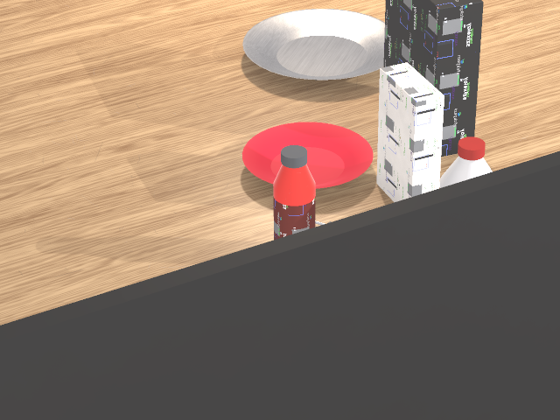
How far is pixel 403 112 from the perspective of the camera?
1.780 meters

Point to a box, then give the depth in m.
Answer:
[440,55], 1.875 m

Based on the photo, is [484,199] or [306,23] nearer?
[484,199]

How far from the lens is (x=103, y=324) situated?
120.8 cm

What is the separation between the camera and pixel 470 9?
1.854m

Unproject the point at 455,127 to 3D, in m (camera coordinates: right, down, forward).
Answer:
(0.228, -0.108, 1.941)

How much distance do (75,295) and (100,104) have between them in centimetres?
45.3

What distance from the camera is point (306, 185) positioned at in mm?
1701

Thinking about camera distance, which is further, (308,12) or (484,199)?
(308,12)

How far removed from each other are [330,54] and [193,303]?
3.335 ft

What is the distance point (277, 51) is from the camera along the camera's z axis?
221.3cm

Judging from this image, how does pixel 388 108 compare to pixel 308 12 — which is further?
pixel 308 12

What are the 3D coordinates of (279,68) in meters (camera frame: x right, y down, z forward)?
(-0.001, -0.204, 2.157)

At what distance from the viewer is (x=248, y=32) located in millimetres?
2219

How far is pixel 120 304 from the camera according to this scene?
120.6 centimetres

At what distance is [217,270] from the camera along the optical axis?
124.3cm

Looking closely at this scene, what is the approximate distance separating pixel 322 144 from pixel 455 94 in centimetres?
19.1

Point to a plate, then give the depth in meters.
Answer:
[318,44], 2.231 meters

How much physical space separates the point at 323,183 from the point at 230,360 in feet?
2.080
